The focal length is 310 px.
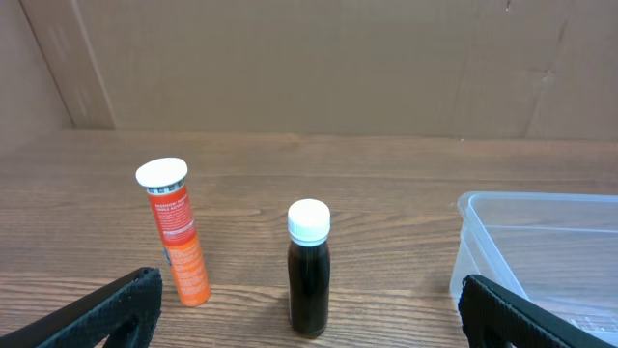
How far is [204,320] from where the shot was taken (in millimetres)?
267

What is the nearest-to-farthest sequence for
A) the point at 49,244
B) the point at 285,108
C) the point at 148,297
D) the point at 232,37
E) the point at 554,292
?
the point at 148,297 < the point at 554,292 < the point at 49,244 < the point at 232,37 < the point at 285,108

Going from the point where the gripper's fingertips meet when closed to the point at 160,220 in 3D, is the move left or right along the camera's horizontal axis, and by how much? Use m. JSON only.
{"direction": "left", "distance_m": 0.108}

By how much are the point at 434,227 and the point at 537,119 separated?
0.385 m

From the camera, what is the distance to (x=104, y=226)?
0.372 m

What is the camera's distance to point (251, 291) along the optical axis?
293mm

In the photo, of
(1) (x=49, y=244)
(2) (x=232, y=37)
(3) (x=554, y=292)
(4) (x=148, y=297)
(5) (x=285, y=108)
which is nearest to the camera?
(4) (x=148, y=297)

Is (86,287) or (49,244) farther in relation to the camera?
(49,244)

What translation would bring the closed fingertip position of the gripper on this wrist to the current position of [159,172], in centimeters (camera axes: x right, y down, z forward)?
(-10.4, -3.5, 12.3)

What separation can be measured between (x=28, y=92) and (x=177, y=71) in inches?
10.76

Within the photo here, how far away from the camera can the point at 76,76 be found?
0.584m

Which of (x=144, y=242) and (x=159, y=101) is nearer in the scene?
(x=144, y=242)

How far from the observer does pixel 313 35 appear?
52.7 centimetres

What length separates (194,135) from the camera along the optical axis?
1.984 feet

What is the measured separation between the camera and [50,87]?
1.978 ft

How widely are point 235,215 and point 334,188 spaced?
0.142 metres

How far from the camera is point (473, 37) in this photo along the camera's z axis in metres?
0.517

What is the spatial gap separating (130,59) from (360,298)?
56.2cm

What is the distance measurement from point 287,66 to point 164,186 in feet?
1.316

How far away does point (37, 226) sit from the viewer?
373 mm

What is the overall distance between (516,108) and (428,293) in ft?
1.490

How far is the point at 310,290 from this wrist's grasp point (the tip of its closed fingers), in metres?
0.138

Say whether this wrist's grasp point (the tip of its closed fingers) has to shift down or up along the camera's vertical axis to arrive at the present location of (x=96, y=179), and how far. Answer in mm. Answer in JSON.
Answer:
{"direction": "up", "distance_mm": 27}

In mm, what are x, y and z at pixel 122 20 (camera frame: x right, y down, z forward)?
(-320, -262, 529)

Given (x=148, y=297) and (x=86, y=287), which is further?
(x=86, y=287)

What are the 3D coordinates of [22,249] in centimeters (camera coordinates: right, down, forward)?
(-31.4, 8.2, 33.9)

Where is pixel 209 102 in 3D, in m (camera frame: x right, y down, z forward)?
(-0.193, -0.137, 0.596)
